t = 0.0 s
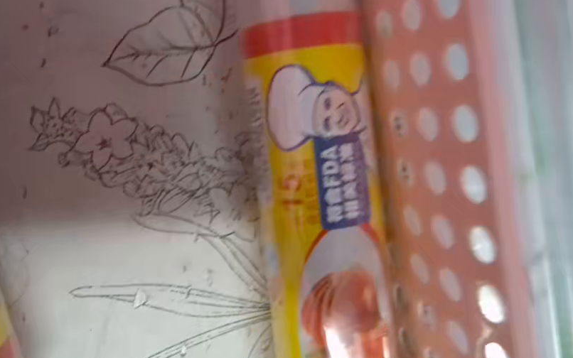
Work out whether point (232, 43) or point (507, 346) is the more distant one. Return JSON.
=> {"value": "point (232, 43)"}
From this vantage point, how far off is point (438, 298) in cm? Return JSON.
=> {"value_cm": 16.0}
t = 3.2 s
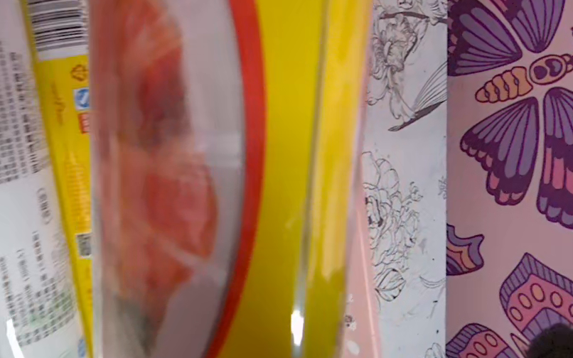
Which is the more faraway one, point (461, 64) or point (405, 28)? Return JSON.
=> {"value": "point (461, 64)"}
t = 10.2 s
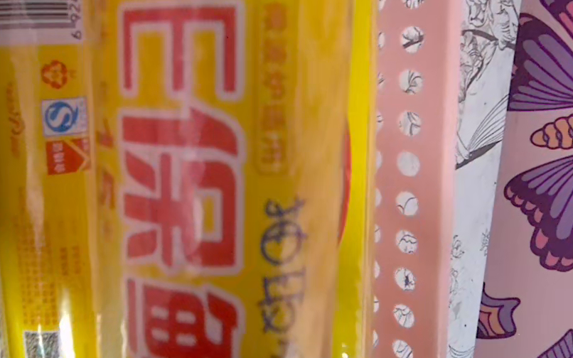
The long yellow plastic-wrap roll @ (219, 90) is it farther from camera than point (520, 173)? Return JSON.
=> {"value": false}
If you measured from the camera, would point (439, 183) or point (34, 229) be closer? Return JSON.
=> {"value": "point (34, 229)"}
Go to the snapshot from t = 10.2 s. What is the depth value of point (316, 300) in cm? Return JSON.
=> {"value_cm": 6.6}
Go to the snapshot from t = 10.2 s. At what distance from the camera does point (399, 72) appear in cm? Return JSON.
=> {"value_cm": 16.0}
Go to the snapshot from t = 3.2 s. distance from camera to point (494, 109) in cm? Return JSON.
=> {"value_cm": 52.5}
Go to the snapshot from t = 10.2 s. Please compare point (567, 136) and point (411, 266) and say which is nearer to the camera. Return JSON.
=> {"value": "point (411, 266)"}
